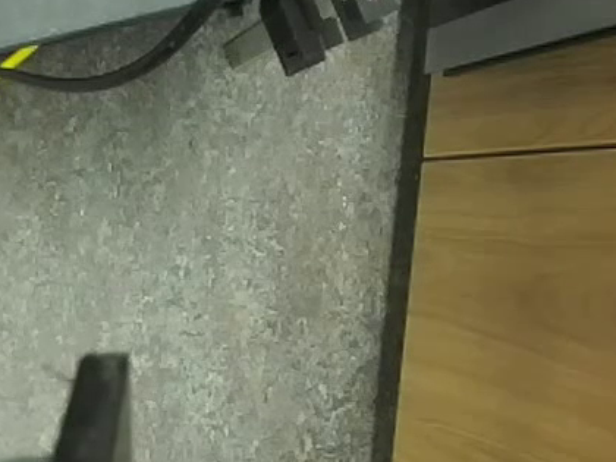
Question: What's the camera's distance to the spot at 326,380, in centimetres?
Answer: Roughly 122.3 centimetres

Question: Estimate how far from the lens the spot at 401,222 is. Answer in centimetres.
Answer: Roughly 124.2 centimetres

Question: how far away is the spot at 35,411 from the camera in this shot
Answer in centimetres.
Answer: Roughly 114.9 centimetres

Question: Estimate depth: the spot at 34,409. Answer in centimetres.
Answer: Roughly 114.8 centimetres

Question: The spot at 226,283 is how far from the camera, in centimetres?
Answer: Roughly 119.3 centimetres

